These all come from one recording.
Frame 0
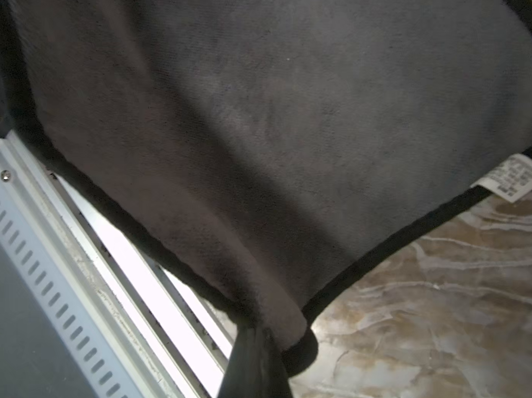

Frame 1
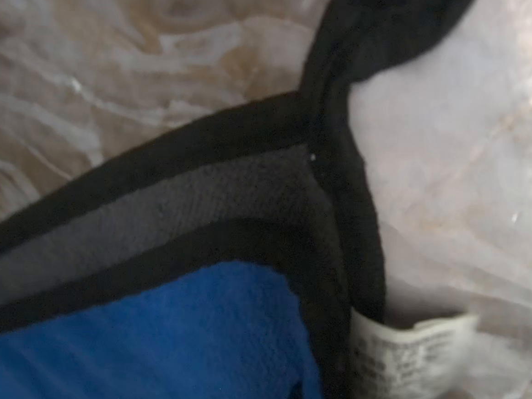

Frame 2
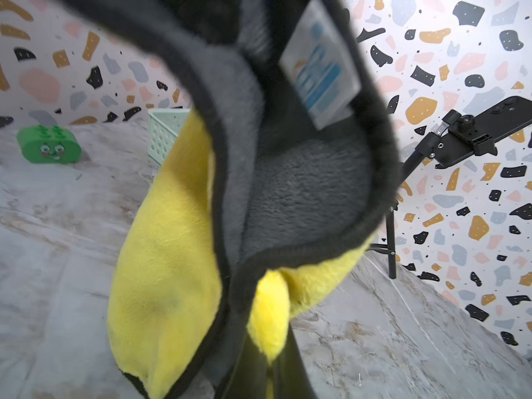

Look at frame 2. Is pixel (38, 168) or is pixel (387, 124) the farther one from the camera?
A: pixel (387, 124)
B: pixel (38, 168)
B
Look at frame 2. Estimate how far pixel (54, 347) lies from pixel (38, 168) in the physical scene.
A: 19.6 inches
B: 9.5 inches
B
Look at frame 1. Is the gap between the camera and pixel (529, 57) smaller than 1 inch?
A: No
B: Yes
A
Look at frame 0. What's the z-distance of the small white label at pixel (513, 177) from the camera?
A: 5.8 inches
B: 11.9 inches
A
